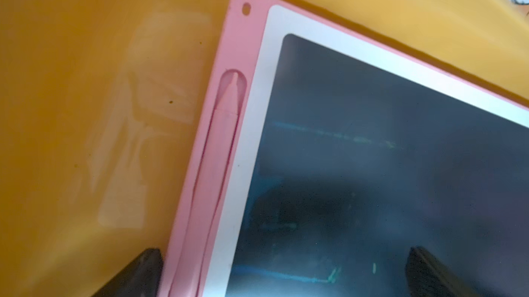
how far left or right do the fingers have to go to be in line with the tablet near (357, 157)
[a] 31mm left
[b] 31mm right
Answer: b
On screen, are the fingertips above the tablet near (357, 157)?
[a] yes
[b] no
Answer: b
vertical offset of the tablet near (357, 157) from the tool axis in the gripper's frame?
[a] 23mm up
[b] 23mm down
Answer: a
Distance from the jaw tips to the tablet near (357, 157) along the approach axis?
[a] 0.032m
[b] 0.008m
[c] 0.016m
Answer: a
